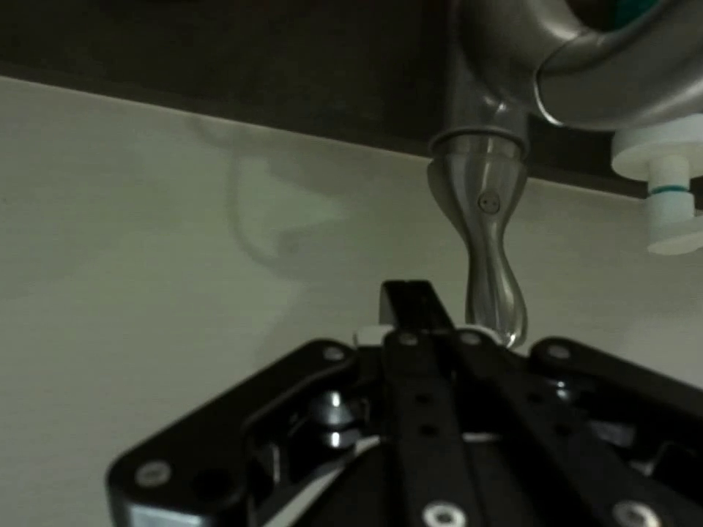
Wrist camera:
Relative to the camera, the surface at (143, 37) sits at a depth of 34.8 cm.
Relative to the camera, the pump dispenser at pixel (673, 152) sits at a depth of 31.4 cm.
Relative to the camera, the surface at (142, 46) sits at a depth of 34.8 cm.
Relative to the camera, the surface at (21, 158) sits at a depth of 34.1 cm.
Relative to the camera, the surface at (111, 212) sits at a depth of 34.7 cm.
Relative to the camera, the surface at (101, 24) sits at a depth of 34.4 cm.
